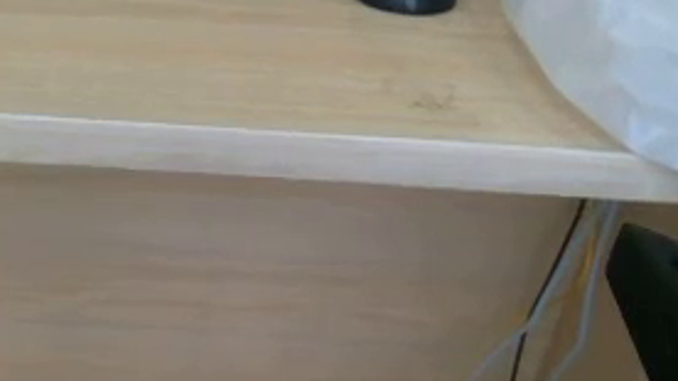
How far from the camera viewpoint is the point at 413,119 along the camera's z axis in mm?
309

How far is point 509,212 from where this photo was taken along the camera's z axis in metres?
0.84

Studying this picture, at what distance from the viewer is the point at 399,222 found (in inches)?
32.88

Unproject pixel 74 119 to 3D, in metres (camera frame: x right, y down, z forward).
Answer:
(-0.099, -0.026, 0.290)

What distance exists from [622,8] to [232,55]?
15.3 centimetres

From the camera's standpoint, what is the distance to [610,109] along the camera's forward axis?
29.9cm

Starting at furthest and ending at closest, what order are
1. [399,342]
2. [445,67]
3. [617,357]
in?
[399,342] → [617,357] → [445,67]

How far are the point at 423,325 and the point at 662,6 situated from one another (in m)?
0.66

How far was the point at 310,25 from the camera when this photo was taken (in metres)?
0.38

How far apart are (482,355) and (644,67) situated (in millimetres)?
688

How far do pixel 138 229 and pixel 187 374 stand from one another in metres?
0.21

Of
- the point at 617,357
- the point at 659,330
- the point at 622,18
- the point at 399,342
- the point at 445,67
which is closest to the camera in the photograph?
the point at 659,330

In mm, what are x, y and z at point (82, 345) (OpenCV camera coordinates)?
(-302, 181, 889)

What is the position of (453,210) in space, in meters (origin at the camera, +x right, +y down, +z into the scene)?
(0.114, 0.023, 0.836)

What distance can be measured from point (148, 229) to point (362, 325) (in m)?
0.27

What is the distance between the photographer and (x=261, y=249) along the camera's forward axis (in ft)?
2.75

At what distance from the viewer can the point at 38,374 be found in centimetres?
90.6

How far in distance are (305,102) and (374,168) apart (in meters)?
0.04

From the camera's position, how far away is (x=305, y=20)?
38.9cm

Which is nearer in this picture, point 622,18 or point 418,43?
point 622,18

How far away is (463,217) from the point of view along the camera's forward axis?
83.7 centimetres

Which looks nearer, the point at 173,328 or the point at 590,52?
the point at 590,52
